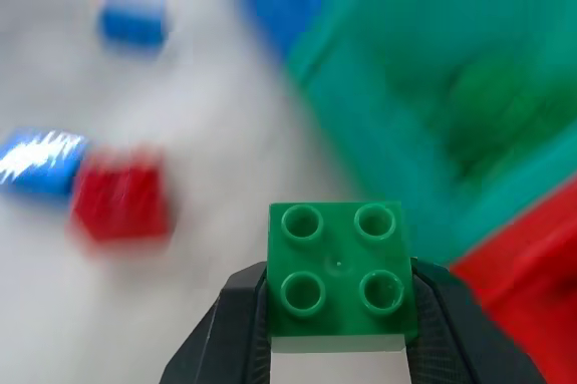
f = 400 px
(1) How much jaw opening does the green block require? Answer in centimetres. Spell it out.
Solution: Three centimetres
